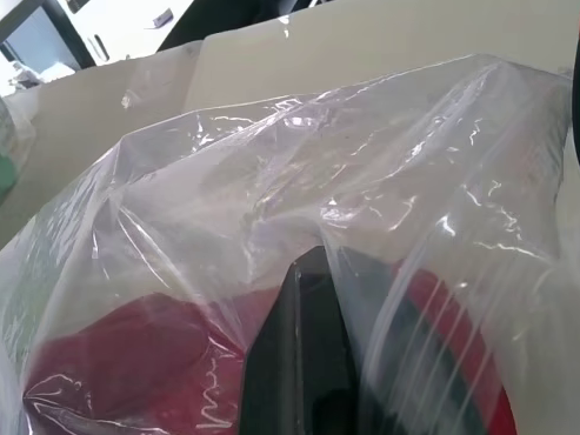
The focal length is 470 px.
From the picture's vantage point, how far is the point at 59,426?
103mm

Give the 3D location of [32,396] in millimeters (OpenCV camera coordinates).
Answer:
(-63, 44, 109)

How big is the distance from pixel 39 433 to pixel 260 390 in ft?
0.23

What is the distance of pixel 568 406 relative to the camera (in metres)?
0.15

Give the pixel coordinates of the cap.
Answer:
(140, 382)

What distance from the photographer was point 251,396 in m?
0.06

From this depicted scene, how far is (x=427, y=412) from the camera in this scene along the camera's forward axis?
66 millimetres

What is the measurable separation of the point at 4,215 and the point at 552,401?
37.5 cm

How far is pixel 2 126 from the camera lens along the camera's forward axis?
0.37 m

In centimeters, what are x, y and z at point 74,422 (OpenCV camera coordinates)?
(-5.0, 4.7, 10.3)

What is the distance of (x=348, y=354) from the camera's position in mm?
68

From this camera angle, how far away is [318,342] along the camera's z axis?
6.7 centimetres

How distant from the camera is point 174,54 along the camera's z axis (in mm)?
497
